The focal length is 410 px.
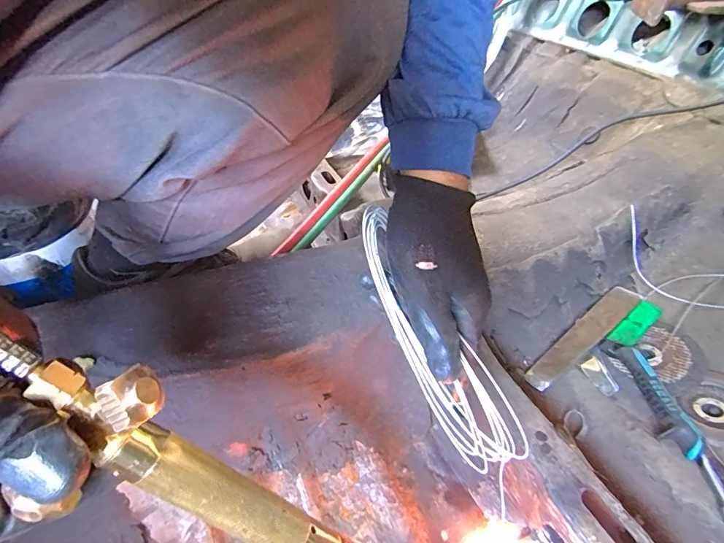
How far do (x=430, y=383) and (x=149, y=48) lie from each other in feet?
0.98

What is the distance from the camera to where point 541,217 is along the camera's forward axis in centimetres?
50.1

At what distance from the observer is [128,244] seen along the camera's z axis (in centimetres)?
39.5

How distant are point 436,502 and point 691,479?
0.697ft

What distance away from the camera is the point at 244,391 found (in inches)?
13.69

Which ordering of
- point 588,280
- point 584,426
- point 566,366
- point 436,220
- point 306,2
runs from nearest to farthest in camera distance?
point 306,2, point 436,220, point 584,426, point 566,366, point 588,280

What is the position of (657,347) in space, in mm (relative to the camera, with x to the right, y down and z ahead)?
(315, 80, 434)

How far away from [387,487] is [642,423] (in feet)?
0.81

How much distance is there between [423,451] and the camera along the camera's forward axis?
1.310ft

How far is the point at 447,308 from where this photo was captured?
0.924ft

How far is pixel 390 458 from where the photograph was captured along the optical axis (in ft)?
1.32

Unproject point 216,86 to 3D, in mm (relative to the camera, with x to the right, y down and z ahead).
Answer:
(-85, -108, 238)

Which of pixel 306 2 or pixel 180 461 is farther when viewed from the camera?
pixel 306 2

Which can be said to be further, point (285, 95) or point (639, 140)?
point (639, 140)

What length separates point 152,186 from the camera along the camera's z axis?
0.28 m

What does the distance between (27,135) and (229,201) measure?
0.13 m

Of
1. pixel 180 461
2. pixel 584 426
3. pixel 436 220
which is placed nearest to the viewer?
pixel 180 461

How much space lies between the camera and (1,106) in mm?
245

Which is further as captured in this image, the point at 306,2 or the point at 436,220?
the point at 436,220

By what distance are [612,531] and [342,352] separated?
0.24 meters

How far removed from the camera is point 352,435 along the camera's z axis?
40.6 centimetres

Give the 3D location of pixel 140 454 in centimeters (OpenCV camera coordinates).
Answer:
(-10.5, 8.7, 19.4)

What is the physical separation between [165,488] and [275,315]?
0.18m
